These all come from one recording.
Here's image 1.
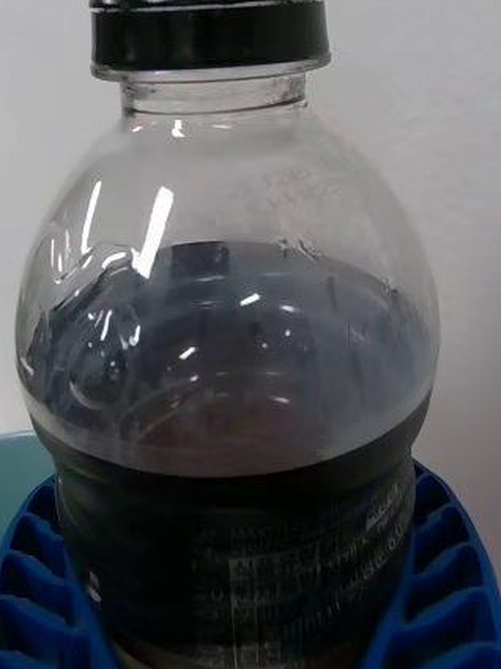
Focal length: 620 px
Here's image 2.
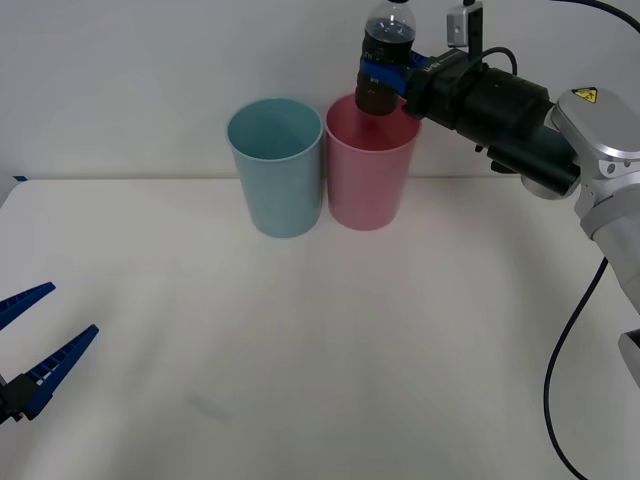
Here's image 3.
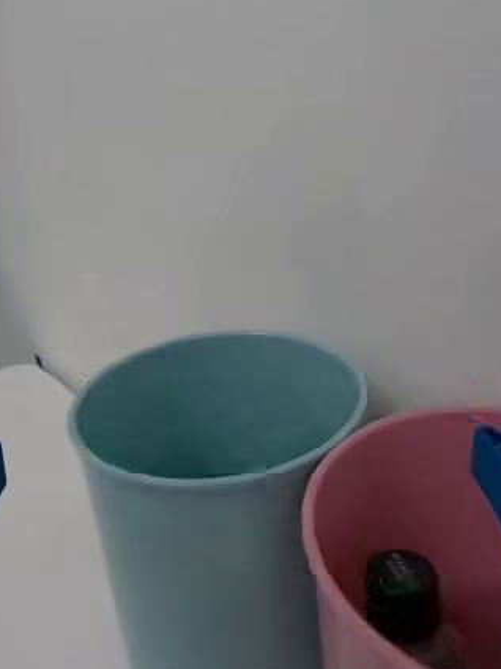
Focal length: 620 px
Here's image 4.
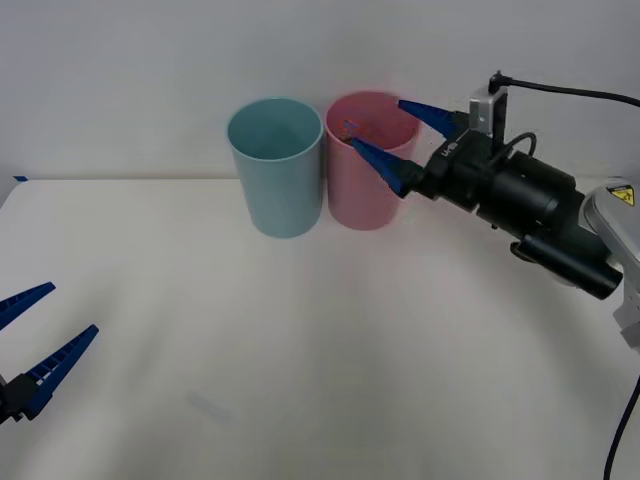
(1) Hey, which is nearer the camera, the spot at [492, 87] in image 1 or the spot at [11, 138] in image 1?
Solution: The spot at [492, 87] in image 1
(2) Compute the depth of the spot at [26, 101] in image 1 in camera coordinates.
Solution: 30.4 cm
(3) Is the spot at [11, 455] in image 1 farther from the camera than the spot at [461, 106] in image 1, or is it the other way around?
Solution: The spot at [11, 455] in image 1
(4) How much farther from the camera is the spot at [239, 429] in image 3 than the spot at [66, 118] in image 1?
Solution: 15.1 cm
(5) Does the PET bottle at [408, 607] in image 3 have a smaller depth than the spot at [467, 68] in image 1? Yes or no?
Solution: No
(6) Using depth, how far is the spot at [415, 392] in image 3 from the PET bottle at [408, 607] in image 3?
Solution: 12.3 cm
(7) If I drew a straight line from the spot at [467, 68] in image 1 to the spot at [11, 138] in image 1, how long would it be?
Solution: 25.3 cm
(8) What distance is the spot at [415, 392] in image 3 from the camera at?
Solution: 37.7 cm
